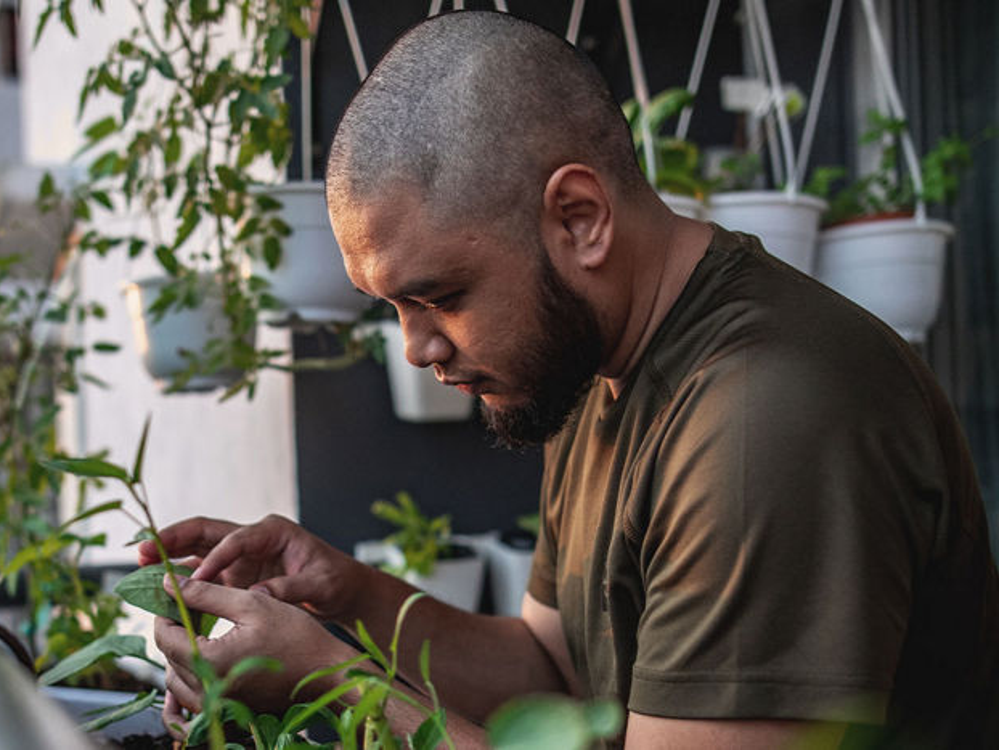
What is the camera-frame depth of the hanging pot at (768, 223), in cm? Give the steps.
Edge pixels: (706, 215), (818, 236)
True size across the view ~ 12.6 cm
Size in pixels = sqrt((818 - 706)**2 + (236 - 215)**2) = 114 px
Focal length ~ 1170 px
Depth = focal length * true size / size in pixels = 1170 * 12.6 / 114 = 129.3 cm
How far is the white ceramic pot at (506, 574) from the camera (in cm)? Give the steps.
Edge pixels: (508, 533), (508, 616)
True size across the view ~ 10.6 cm
Size in pixels = 616 - 533 = 83 px
Depth = focal length * true size / size in pixels = 1170 * 10.6 / 83 = 149.4 cm
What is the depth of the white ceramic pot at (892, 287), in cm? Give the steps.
Edge pixels: (813, 274), (946, 274)
True size across the view ~ 15.6 cm
Size in pixels = 946 - 813 = 133 px
Depth = focal length * true size / size in pixels = 1170 * 15.6 / 133 = 137.2 cm
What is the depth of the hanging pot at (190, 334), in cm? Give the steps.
Edge pixels: (166, 277), (196, 393)
True size across the view ~ 14.6 cm
Size in pixels = sqrt((196 - 166)**2 + (393 - 277)**2) = 120 px
Depth = focal length * true size / size in pixels = 1170 * 14.6 / 120 = 142.3 cm
